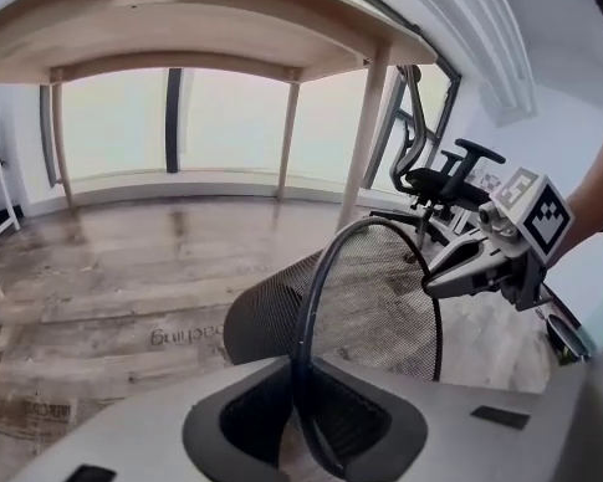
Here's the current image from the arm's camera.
Which has the lower depth value, point (152, 218) or point (154, 278)?
Point (154, 278).
Can you tell how far point (342, 186) is from the camera?
1.627 m.
which one is more distant point (154, 290) or point (311, 245)
Point (311, 245).
What's farther from the viewpoint: point (414, 113) or point (343, 185)?
Point (343, 185).
Find the real distance, not the image one, between point (152, 218) and point (414, 113).
1.330 m.
